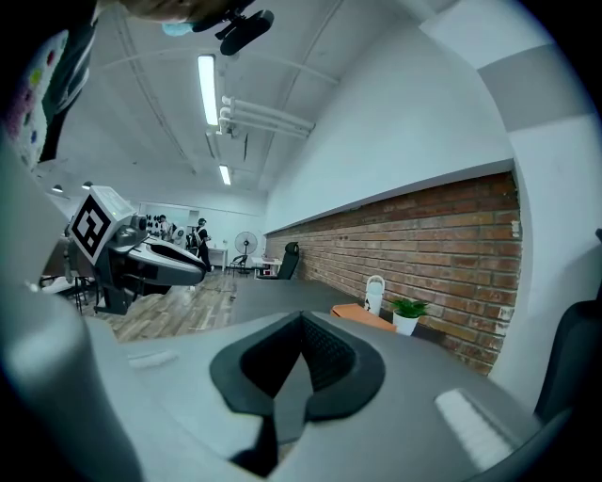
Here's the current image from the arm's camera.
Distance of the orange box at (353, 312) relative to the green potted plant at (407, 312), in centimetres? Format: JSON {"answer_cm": 22.9}
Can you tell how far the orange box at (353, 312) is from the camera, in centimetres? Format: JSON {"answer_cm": 57.4}
